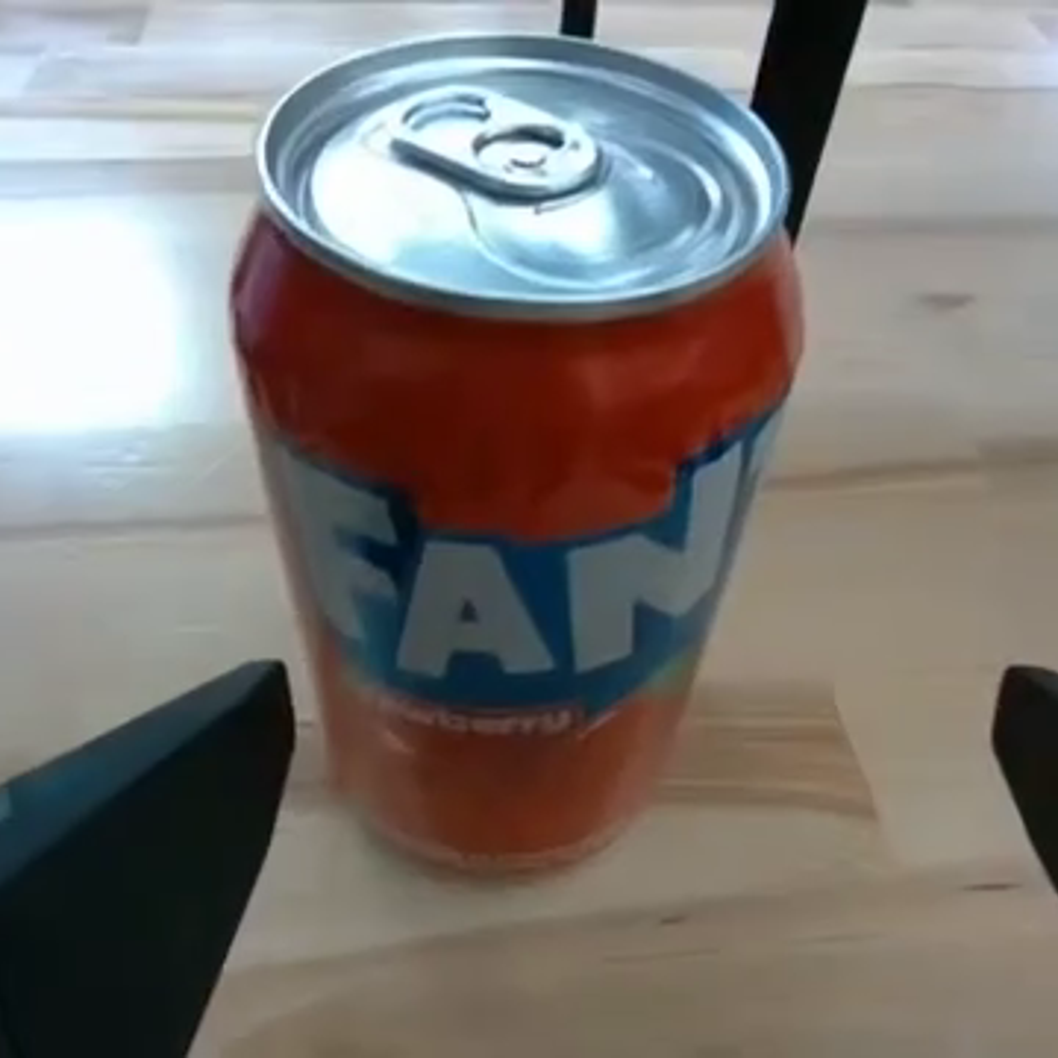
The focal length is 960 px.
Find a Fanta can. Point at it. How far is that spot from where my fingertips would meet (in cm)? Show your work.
Where the fingertips would meet: at (648, 704), depth ≈ 11.0 cm
Fanta can: at (515, 442), depth ≈ 9.8 cm
Forward = object depth − fingertip depth = 9.8 − 11.0 = -1.2 cm
Right of the fingertips ≈ -1.5 cm
Down from the fingertips ≈ -2.9 cm
Total distance = √(forward² + right² + down²) = √((-1.2)² + (-1.5)² + (-2.9)²) = 3.5 cm
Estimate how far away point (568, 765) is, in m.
0.143
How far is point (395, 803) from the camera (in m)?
0.157
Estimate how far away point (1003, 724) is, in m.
0.107
